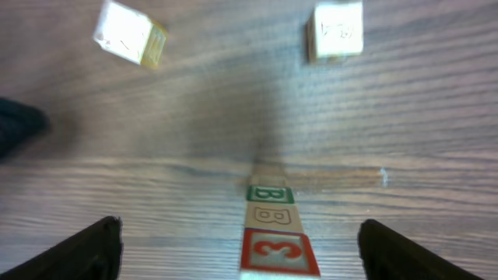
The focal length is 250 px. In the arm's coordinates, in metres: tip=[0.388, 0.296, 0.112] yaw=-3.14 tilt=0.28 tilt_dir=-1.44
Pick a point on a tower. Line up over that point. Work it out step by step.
Tower: pixel (271, 233)
Where the gripper would land: (252, 160)
Error right in the picture ≈ 0.010 m
Error up in the picture ≈ -0.010 m
Picture right, in the arm's axes = (cos(yaw), sin(yaw)) = (cos(-3.14), sin(-3.14)) = (-1.000, -0.002)
Picture up, in the arm's axes = (-sin(yaw), cos(yaw)) = (0.002, -1.000)
Move = error right · picture right + error up · picture up = 0.010 · (-1.000, -0.002) + (-0.010) · (0.002, -1.000) = (-0.010, 0.010) m
Goal = tip + move = (0.388, 0.296) + (-0.010, 0.010) = (0.378, 0.306) m
Length of the move = √((-0.010)² + 0.010²) = 0.014 m
Lined up before moving (within 0.02 m)? 0.014 < 0.02, so yes
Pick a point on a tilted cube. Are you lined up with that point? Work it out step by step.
Tilted cube: pixel (128, 33)
Where the gripper would land: (252, 160)
Error right in the picture ≈ -0.083 m
Error up in the picture ≈ 0.093 m
Picture right, in the arm's axes = (cos(yaw), sin(yaw)) = (cos(-3.14), sin(-3.14)) = (-1.000, -0.002)
Picture up, in the arm's axes = (-sin(yaw), cos(yaw)) = (0.002, -1.000)
Move = error right · picture right + error up · picture up = -0.083 · (-1.000, -0.002) + 0.093 · (0.002, -1.000) = (0.083, -0.093) m
Goal = tip + move = (0.388, 0.296) + (0.083, -0.093) = (0.471, 0.203) m
Length of the move = √(0.083² + (-0.093)²) = 0.125 m
Lined up (within 0.02 m)? 0.125 ≥ 0.02, so no
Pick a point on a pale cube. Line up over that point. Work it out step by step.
Pale cube: pixel (336, 29)
Where the gripper would land: (252, 160)
Error right in the picture ≈ 0.053 m
Error up in the picture ≈ 0.093 m
Picture right, in the arm's axes = (cos(yaw), sin(yaw)) = (cos(-3.14), sin(-3.14)) = (-1.000, -0.002)
Picture up, in the arm's axes = (-sin(yaw), cos(yaw)) = (0.002, -1.000)
Move = error right · picture right + error up · picture up = 0.053 · (-1.000, -0.002) + 0.093 · (0.002, -1.000) = (-0.053, -0.093) m
Goal = tip + move = (0.388, 0.296) + (-0.053, -0.093) = (0.335, 0.203) m
Length of the move = √((-0.053)² + (-0.093)²) = 0.107 m
Lined up before moving (within 0.02 m)? 0.107 ≥ 0.02, so no
